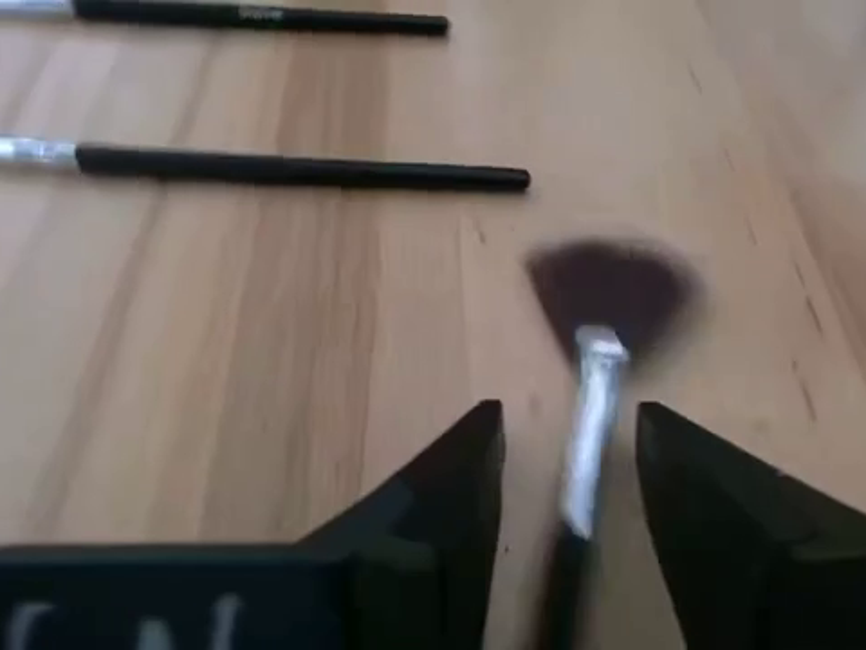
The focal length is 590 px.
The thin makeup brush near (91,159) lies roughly 12.4 centimetres from the fingertips.
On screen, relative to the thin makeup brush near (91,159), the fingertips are lower.
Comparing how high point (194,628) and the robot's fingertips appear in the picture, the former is lower.
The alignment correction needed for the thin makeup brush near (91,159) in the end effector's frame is 10.7 centimetres left and 4.7 centimetres up.
